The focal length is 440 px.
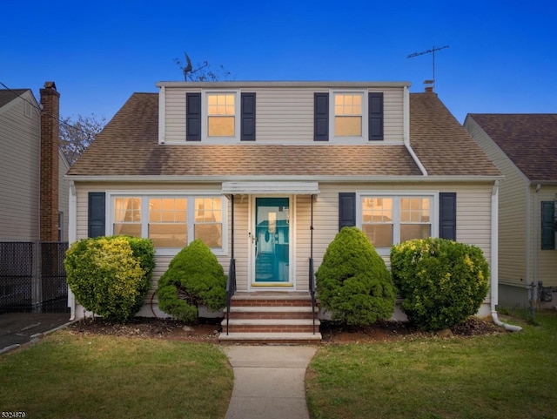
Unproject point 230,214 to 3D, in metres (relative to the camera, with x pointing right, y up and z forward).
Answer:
(-1.04, -0.11, 9.56)

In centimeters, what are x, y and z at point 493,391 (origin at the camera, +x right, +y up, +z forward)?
(255, -215, 524)

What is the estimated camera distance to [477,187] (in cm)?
954

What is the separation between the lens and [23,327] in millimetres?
8961

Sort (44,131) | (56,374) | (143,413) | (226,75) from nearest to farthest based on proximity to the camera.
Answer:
(143,413) → (56,374) → (44,131) → (226,75)

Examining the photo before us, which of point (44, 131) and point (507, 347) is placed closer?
point (507, 347)

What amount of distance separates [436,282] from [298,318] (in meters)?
2.61

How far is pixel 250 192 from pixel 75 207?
3.86m

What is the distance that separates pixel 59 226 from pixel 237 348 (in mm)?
11089

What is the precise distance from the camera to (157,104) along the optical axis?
40.0 feet

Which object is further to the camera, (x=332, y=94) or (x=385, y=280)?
(x=332, y=94)

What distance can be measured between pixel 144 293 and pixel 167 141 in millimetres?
3689

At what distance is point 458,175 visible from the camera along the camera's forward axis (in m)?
9.40

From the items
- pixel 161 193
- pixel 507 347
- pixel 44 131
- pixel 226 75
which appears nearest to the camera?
pixel 507 347

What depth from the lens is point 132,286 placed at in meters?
8.45

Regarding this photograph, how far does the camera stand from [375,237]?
378 inches

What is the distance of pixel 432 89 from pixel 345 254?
8.16m

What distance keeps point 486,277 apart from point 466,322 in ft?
4.29

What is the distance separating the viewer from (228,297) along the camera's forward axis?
320 inches

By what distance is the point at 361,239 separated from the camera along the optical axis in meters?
8.43

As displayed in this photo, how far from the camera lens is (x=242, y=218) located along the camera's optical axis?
962 cm

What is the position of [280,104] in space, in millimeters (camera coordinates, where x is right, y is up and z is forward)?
(52, 2473, 10469)

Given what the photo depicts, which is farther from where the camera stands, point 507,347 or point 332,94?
point 332,94
